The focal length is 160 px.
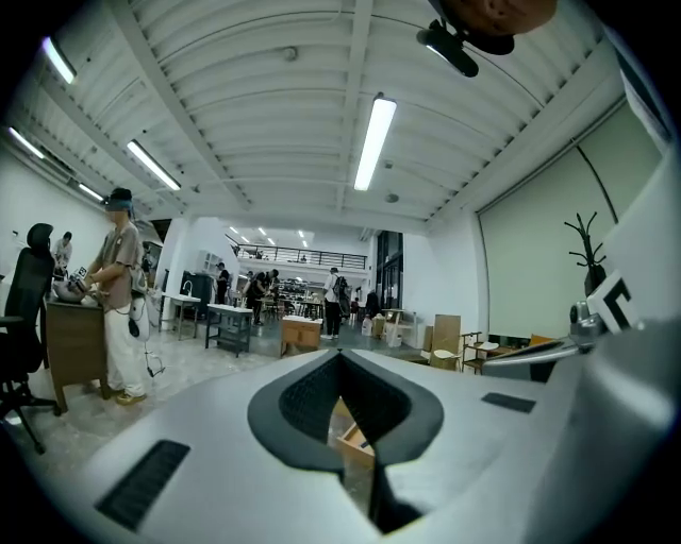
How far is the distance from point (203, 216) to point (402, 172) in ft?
13.32

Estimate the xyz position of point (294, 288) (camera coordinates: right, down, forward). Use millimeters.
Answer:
(-1484, 540, 5141)

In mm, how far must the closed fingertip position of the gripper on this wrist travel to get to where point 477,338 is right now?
2458

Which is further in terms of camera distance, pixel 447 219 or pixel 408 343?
pixel 408 343

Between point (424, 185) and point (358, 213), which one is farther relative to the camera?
point (358, 213)

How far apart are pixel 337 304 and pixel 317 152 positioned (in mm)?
2776

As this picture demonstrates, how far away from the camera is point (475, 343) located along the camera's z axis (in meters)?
1.55

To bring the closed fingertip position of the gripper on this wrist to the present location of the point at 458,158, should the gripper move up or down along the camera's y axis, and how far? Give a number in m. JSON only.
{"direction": "up", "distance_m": 1.519}

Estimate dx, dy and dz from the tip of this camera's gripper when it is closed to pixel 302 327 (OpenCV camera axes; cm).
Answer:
(-57.0, 79.8, 223.9)

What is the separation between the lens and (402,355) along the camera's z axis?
2563 millimetres

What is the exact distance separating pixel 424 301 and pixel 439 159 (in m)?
2.64

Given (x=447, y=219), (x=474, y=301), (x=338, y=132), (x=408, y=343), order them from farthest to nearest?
(x=408, y=343)
(x=447, y=219)
(x=474, y=301)
(x=338, y=132)

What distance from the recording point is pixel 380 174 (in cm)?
210.7

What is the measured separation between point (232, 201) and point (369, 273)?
4.52 metres

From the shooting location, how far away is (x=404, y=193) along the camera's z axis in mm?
2449

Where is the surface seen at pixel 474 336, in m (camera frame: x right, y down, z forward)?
(1.762, 0.847, 1.676)

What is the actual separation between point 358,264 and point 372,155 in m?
4.19

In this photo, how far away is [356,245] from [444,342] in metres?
4.05

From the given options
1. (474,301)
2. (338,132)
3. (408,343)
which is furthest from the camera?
(408,343)

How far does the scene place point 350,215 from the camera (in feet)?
10.02

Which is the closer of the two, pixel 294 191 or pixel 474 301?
pixel 474 301

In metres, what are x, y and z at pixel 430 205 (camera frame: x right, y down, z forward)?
(1.687, -1.241, 2.652)

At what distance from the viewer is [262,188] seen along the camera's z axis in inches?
99.93

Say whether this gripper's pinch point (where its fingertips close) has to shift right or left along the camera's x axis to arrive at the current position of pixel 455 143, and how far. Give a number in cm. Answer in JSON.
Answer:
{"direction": "right", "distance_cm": 136.1}

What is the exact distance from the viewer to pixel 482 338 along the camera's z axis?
171.0 cm

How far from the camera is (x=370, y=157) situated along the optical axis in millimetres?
1484

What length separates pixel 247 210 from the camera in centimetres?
292.1
